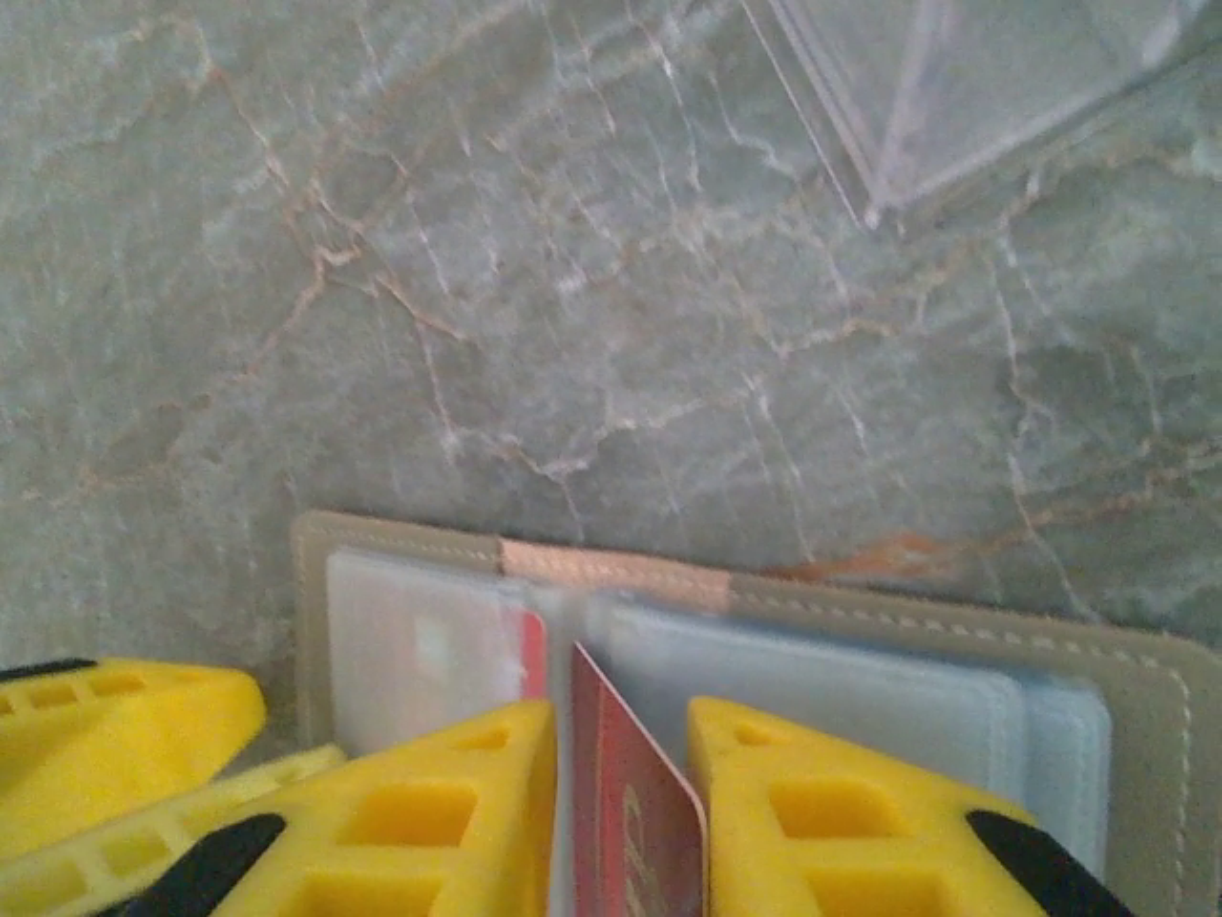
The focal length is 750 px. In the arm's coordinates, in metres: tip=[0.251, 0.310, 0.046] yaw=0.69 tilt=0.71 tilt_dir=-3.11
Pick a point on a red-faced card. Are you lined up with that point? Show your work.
Red-faced card: pixel (638, 816)
Spot straight below the gripper: (634, 725)
Gap right in the picture ≈ 0.002 m
Gap up in the picture ≈ -0.010 m
Picture right, in the arm's axes = (cos(yaw), sin(yaw)) = (cos(0.69), sin(0.69)) = (0.771, 0.637)
Picture up, in the arm's axes = (-sin(yaw), cos(yaw)) = (-0.637, 0.771)
Move = gap right · picture right + gap up · picture up = 0.002 · (0.771, 0.637) + (-0.010) · (-0.637, 0.771) = (0.008, -0.006) m
New position = tip + move = (0.251, 0.310) + (0.008, -0.006) = (0.259, 0.304) m
Distance to move = √(0.008² + (-0.006)²) = 0.010 m
Lined up (within 0.02 m)? 0.010 < 0.02, so yes
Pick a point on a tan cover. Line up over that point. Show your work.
Tan cover: pixel (1159, 682)
Spot straight below the gripper: (634, 725)
Gap right in the picture ≈ 0.055 m
Gap up in the picture ≈ 0.009 m
Picture right, in the arm's axes = (cos(yaw), sin(yaw)) = (cos(0.69), sin(0.69)) = (0.771, 0.637)
Picture up, in the arm's axes = (-sin(yaw), cos(yaw)) = (-0.637, 0.771)
Move = gap right · picture right + gap up · picture up = 0.055 · (0.771, 0.637) + 0.009 · (-0.637, 0.771) = (0.037, 0.042) m
New position = tip + move = (0.251, 0.310) + (0.037, 0.042) = (0.288, 0.352) m
Distance to move = √(0.037² + 0.042²) = 0.056 m
Lined up before moving (within 0.02 m)? 0.056 ≥ 0.02, so no
